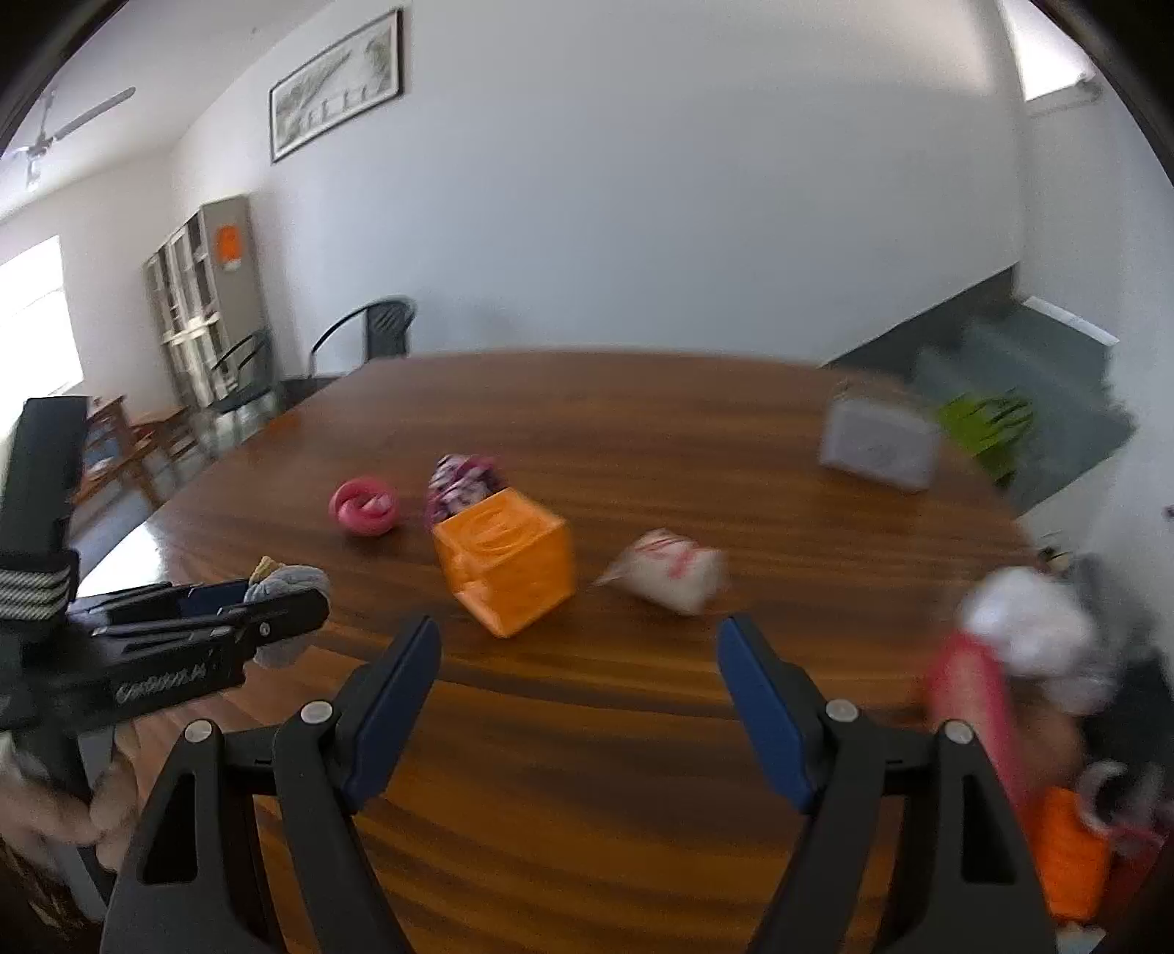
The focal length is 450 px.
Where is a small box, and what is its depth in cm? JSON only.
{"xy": [507, 561], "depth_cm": 22.4}
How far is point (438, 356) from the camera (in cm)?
75.2
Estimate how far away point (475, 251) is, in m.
1.821
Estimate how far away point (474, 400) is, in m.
0.552
